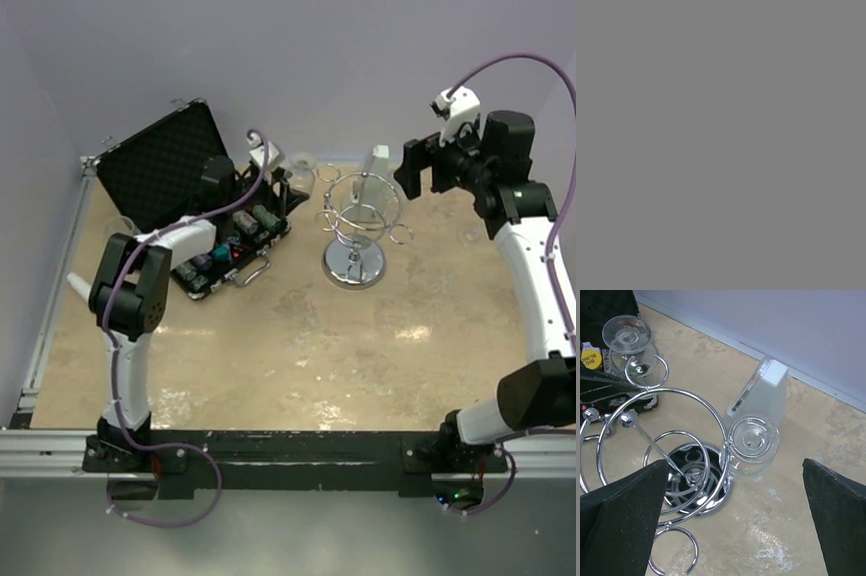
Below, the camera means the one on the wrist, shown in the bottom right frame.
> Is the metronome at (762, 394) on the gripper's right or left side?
Right
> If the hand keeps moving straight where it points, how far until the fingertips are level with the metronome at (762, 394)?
About 18 cm
